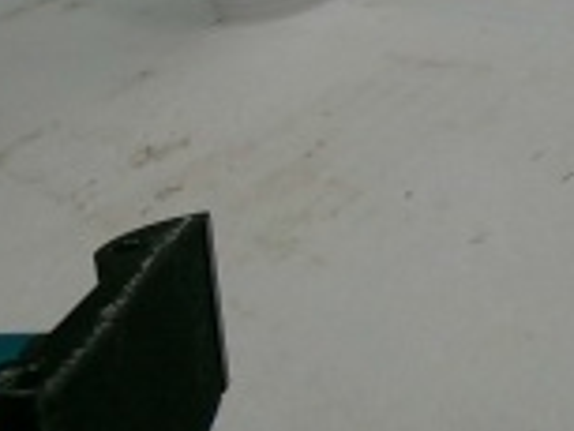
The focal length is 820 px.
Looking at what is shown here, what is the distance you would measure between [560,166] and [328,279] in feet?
0.231

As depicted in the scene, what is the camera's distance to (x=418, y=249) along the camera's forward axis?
0.206 metres

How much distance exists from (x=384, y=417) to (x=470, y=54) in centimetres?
16.2

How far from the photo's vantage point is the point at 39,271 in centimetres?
25.5

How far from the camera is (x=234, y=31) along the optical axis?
1.218 ft

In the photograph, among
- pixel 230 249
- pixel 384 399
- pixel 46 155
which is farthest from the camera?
pixel 46 155

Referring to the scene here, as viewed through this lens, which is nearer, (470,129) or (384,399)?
(384,399)

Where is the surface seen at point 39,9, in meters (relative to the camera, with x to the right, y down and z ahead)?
(-0.133, -0.114, 0.485)

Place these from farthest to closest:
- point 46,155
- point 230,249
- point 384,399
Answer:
point 46,155 > point 230,249 > point 384,399

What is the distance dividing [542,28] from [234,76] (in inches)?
4.75

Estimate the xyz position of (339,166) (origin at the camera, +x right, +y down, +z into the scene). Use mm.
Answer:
(17, -15, 250)

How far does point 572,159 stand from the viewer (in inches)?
8.49

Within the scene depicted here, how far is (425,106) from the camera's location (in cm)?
26.4

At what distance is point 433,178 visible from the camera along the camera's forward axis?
22.9 cm

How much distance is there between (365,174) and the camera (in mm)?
243

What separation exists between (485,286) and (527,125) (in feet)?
0.234

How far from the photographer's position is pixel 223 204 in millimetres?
253

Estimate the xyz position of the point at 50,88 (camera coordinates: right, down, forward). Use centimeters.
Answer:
(-9.9, -5.5, 37.7)

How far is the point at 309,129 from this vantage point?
27.5cm

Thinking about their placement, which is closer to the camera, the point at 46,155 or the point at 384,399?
the point at 384,399

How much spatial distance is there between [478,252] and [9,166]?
0.193 m

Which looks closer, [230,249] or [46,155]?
[230,249]

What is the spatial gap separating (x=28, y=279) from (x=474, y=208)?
131mm
